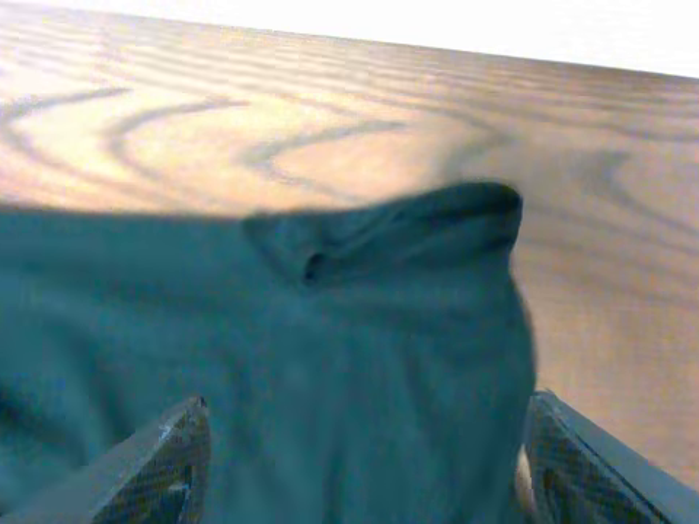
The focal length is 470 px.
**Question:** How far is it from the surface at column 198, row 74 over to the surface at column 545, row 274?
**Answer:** 11.0 inches.

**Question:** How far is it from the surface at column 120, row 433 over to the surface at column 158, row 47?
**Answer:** 10.8 inches.

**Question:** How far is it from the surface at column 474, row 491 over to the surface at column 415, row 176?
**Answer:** 7.7 inches.

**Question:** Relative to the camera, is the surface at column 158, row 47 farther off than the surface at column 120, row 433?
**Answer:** Yes.

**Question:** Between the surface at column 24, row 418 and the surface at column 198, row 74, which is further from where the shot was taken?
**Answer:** The surface at column 198, row 74.

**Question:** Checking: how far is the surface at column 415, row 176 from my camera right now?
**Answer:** 12.3 inches.

